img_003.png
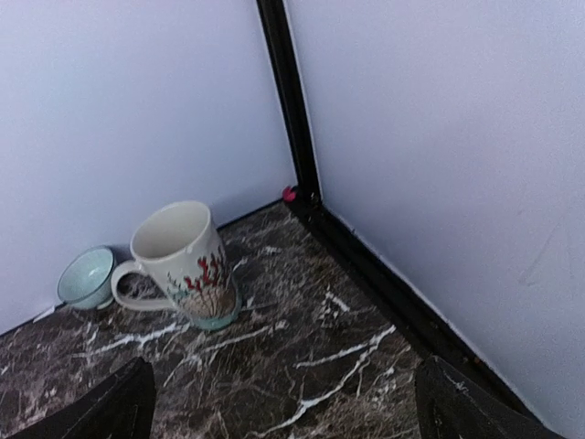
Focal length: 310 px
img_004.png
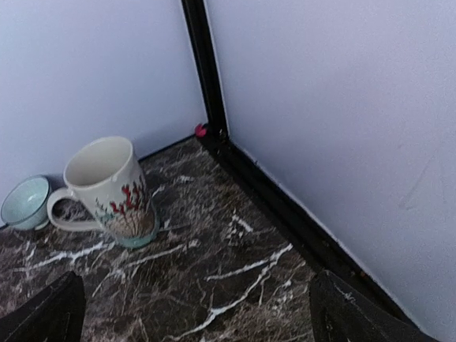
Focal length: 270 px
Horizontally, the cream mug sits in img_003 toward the left.
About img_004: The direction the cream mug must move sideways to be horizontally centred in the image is right.
